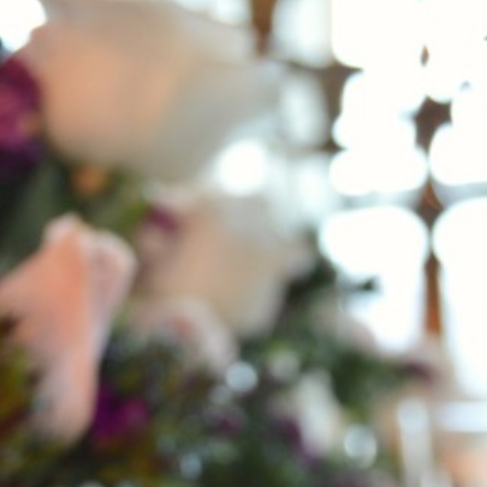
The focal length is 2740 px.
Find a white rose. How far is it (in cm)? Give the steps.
Pixel: (144, 82)
Edges: (18, 51), (266, 109)
Size in pixels = √((266 − 18)² + (109 − 51)²) = 255 px
True size ≈ 7.8 cm
Distance from the camera = focal length × true size ÷ size in pixels = 2740 × 7.8 ÷ 255 = 83.8 cm
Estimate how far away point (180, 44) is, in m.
0.85
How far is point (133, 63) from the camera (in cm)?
82.9
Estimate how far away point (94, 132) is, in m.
0.83
